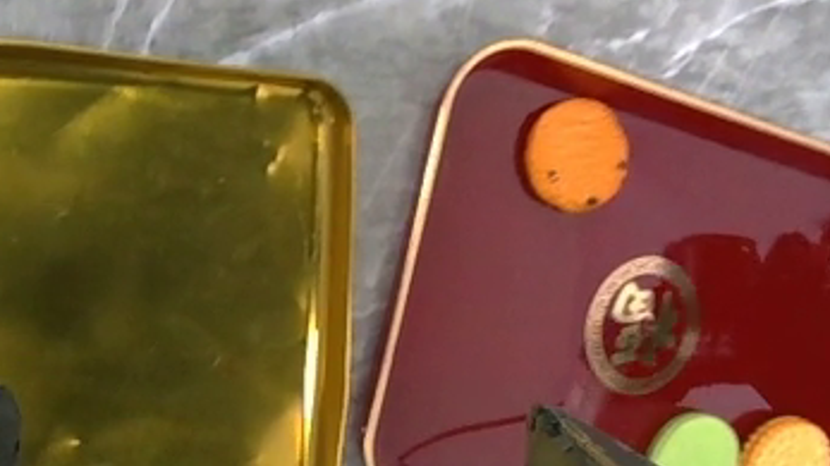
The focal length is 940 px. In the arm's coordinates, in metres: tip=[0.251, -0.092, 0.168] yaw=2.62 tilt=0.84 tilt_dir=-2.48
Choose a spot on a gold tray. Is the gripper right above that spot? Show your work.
Gold tray: at (104, 233)
Going straight down, the gripper lands at: (94, 311)
Offset right in the image ≈ 0.004 m
Offset up in the image ≈ 0.024 m
Image right, in the arm's axes = (cos(yaw), sin(yaw)) = (cos(2.62), sin(2.62)) = (-0.867, 0.498)
Image up, in the arm's axes = (-sin(yaw), cos(yaw)) = (-0.498, -0.867)
Move = offset right × image right + offset up × image up = 0.004 × (-0.867, 0.498) + 0.024 × (-0.498, -0.867) = (-0.015, -0.019) m
Target = tip + move = (0.251, -0.092) + (-0.015, -0.019) = (0.236, -0.111) m
Length of the move = √((-0.015)² + (-0.019)²) = 0.024 m
Lined up (within 0.02 m)? 0.024 ≥ 0.02, so no
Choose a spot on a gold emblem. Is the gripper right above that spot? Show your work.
Gold emblem: at (647, 314)
Going straight down, the gripper lands at: (94, 311)
Offset right in the image ≈ 0.214 m
Offset up in the image ≈ -0.009 m
Image right, in the arm's axes = (cos(yaw), sin(yaw)) = (cos(2.62), sin(2.62)) = (-0.867, 0.498)
Image up, in the arm's axes = (-sin(yaw), cos(yaw)) = (-0.498, -0.867)
Move = offset right × image right + offset up × image up = 0.214 × (-0.867, 0.498) + (-0.009) × (-0.498, -0.867) = (-0.181, 0.114) m
Target = tip + move = (0.251, -0.092) + (-0.181, 0.114) = (0.070, 0.022) m
Length of the move = √((-0.181)² + 0.114²) = 0.214 m
Lined up (within 0.02 m)? 0.214 ≥ 0.02, so no
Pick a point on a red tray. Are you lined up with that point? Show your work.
Red tray: at (773, 242)
Going straight down, the gripper lands at: (94, 311)
Offset right in the image ≈ 0.277 m
Offset up in the image ≈ 0.020 m
Image right, in the arm's axes = (cos(yaw), sin(yaw)) = (cos(2.62), sin(2.62)) = (-0.867, 0.498)
Image up, in the arm's axes = (-sin(yaw), cos(yaw)) = (-0.498, -0.867)
Move = offset right × image right + offset up × image up = 0.277 × (-0.867, 0.498) + 0.020 × (-0.498, -0.867) = (-0.250, 0.121) m
Target = tip + move = (0.251, -0.092) + (-0.250, 0.121) = (0.001, 0.029) m
Length of the move = √((-0.250)² + 0.121²) = 0.278 m
Lined up (within 0.02 m)? 0.278 ≥ 0.02, so no
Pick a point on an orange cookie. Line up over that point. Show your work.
Orange cookie: at (577, 142)
Going straight down, the gripper lands at: (94, 311)
Offset right in the image ≈ 0.171 m
Offset up in the image ≈ 0.056 m
Image right, in the arm's axes = (cos(yaw), sin(yaw)) = (cos(2.62), sin(2.62)) = (-0.867, 0.498)
Image up, in the arm's axes = (-sin(yaw), cos(yaw)) = (-0.498, -0.867)
Move = offset right × image right + offset up × image up = 0.171 × (-0.867, 0.498) + 0.056 × (-0.498, -0.867) = (-0.176, 0.037) m
Target = tip + move = (0.251, -0.092) + (-0.176, 0.037) = (0.075, -0.055) m
Length of the move = √((-0.176)² + 0.037²) = 0.180 m
Lined up before the move (within 0.02 m)? 0.180 ≥ 0.02, so no
